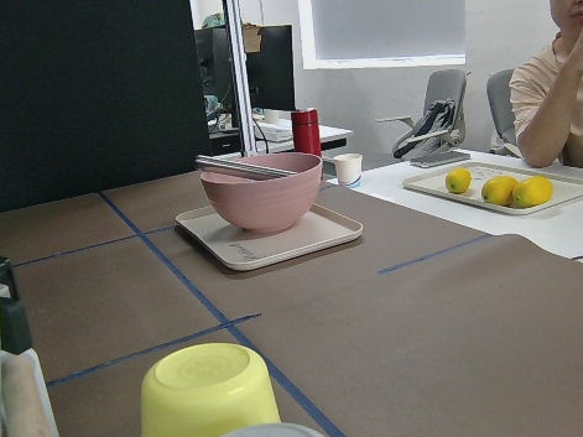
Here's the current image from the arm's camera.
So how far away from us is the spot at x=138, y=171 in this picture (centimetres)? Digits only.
139.6
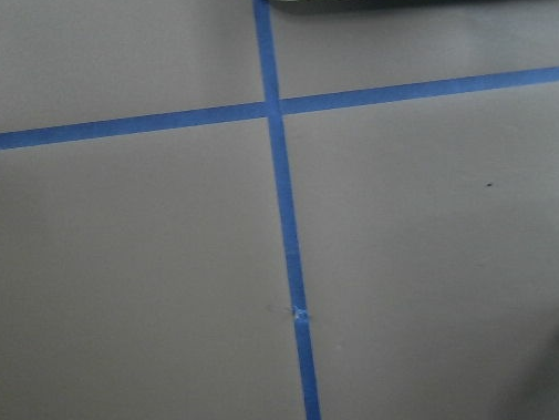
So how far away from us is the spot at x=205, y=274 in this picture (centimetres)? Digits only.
33.0
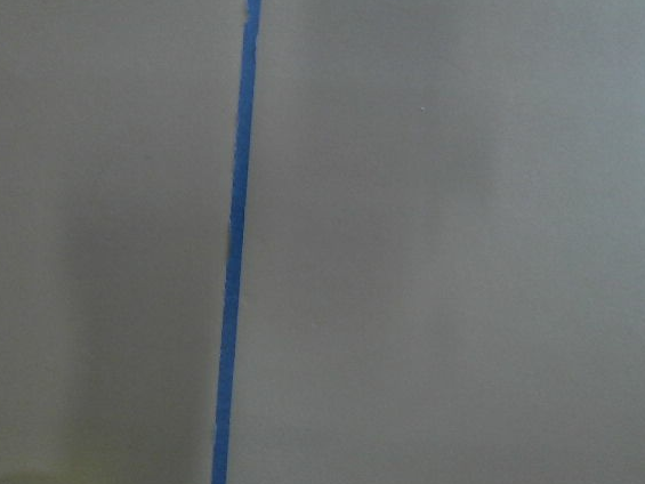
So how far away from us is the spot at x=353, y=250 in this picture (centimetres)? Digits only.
35.1
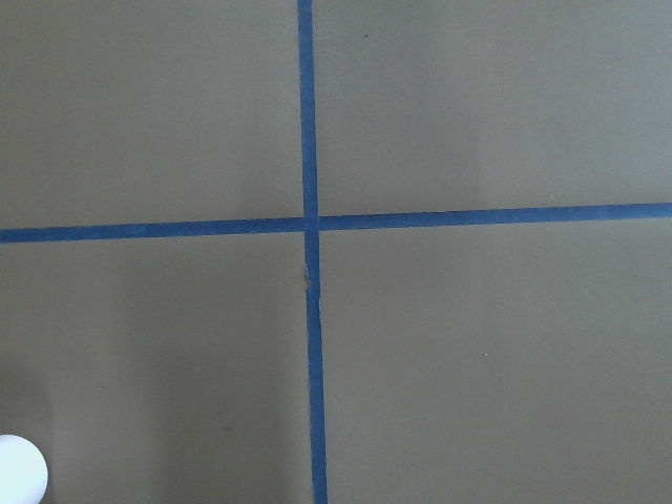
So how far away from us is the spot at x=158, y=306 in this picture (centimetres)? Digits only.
33.6
